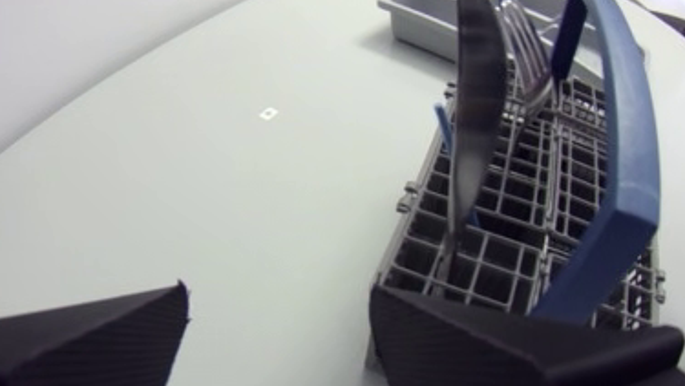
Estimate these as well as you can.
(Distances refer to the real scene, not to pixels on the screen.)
est. distance pixel [10, 278] to pixel [337, 178]	33.5 centimeters
range pixel [159, 169] to pixel [329, 257]	19.9 centimeters
pixel [159, 169] distance from lens	38.8 centimeters
d(pixel [278, 310], pixel [183, 277])	8.4 centimeters
camera range to pixel [337, 178]	37.6 centimeters
